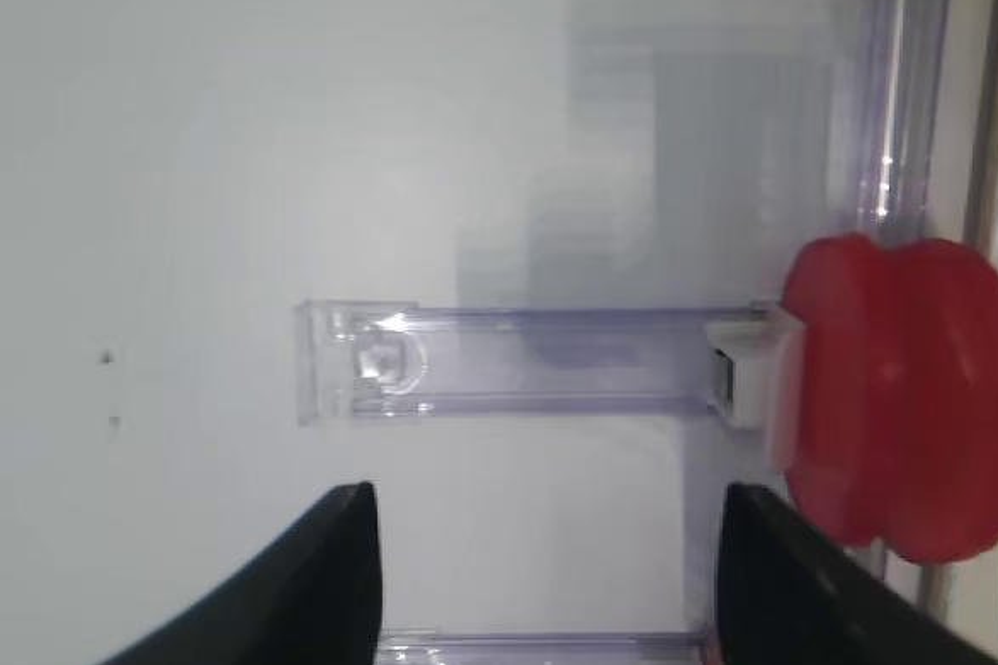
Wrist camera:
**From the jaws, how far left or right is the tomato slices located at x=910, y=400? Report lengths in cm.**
8.1 to the right

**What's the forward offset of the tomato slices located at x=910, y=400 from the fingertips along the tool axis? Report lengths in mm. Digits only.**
64

